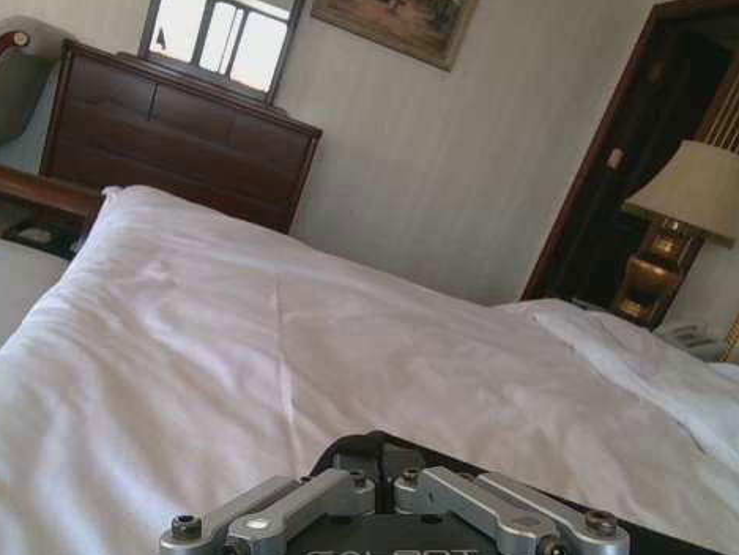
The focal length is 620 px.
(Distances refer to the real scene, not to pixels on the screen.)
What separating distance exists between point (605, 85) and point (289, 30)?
1824 mm

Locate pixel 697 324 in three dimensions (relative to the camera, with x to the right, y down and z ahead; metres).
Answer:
(1.245, 0.180, 2.406)

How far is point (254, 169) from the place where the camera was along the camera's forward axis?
2904 millimetres

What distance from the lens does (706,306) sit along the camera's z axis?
8.353ft

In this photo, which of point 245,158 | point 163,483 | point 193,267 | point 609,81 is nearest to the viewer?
point 163,483

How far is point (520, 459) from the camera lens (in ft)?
2.453

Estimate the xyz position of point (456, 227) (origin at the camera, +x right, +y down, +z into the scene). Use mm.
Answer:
(507, -287, 3721)

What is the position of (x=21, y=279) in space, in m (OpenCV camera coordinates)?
(-0.663, 0.004, 1.151)

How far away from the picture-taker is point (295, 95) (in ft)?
10.901

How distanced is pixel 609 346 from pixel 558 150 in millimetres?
2431

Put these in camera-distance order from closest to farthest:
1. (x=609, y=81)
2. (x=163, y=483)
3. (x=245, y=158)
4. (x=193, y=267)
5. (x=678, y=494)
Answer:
(x=163, y=483), (x=678, y=494), (x=193, y=267), (x=245, y=158), (x=609, y=81)

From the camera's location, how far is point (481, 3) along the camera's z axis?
340.6 centimetres

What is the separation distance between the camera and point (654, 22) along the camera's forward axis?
137.25 inches

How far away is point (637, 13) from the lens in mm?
3600

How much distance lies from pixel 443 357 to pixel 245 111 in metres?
2.111

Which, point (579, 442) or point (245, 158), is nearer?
point (579, 442)

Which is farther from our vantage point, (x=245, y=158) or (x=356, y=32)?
(x=356, y=32)

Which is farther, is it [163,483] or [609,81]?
[609,81]

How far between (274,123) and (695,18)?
218.9 cm

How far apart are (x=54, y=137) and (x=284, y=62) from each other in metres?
1.200

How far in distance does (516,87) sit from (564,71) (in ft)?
0.975

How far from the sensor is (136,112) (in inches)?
107.31

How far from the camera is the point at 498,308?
1.872 metres
